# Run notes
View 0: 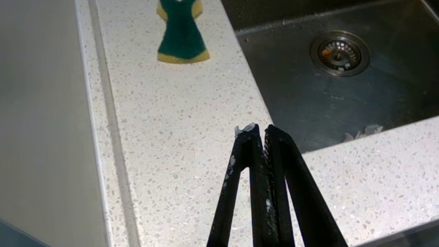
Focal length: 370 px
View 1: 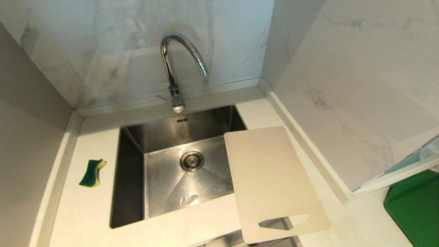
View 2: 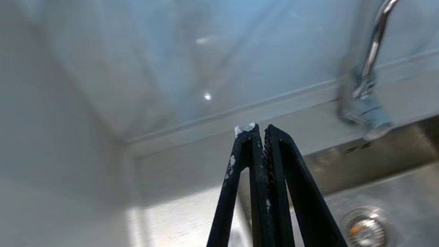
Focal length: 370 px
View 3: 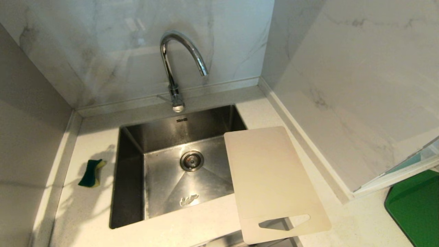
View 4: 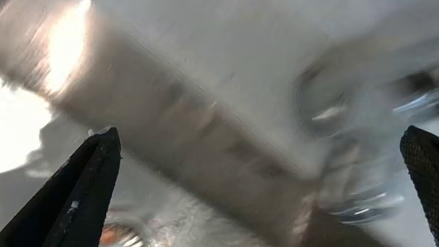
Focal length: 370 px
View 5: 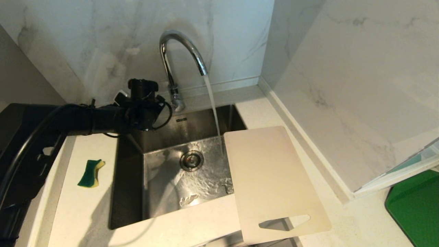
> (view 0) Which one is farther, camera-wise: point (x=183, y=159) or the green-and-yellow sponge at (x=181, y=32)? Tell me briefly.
It would be the green-and-yellow sponge at (x=181, y=32).
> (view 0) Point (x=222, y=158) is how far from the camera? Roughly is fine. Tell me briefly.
Depth: 0.37 metres.
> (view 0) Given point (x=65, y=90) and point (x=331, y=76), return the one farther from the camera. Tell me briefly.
Point (x=331, y=76) is the farther one.
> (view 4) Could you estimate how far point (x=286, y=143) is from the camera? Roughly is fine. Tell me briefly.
0.27 metres from the camera.
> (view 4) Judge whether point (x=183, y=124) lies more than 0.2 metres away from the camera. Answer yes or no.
yes
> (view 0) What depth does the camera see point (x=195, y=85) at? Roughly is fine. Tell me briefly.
It's roughly 0.42 metres from the lens.
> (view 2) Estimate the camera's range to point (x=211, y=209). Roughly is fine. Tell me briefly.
Approximately 0.63 metres.
